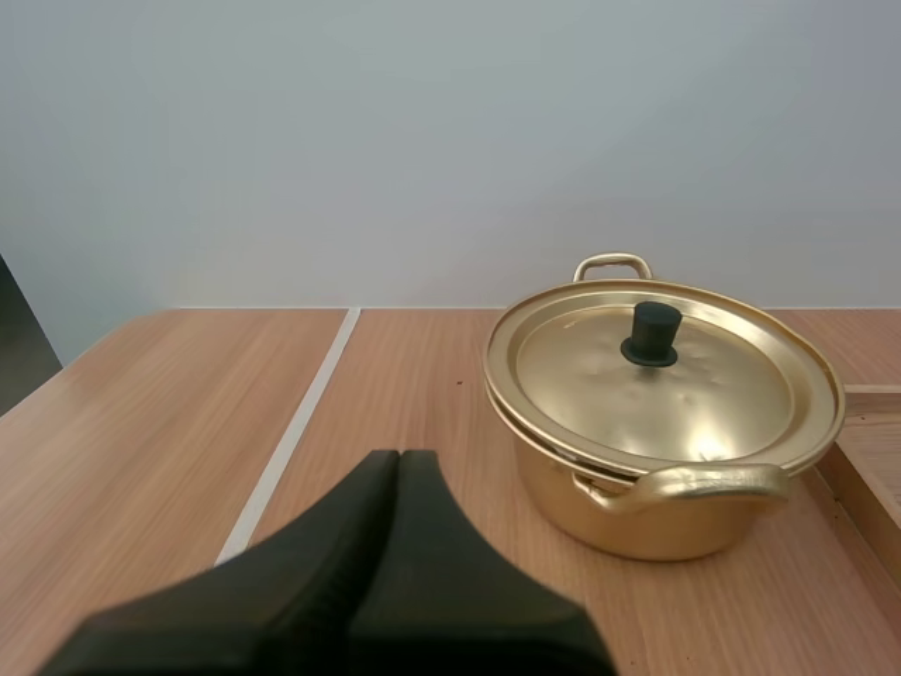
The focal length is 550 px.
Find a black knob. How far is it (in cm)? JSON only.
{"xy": [655, 323], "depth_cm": 25.8}
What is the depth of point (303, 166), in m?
0.447
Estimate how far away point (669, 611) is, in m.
0.239
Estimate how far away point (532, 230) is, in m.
0.461
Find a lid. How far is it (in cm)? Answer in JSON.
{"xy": [645, 373], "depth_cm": 26.2}
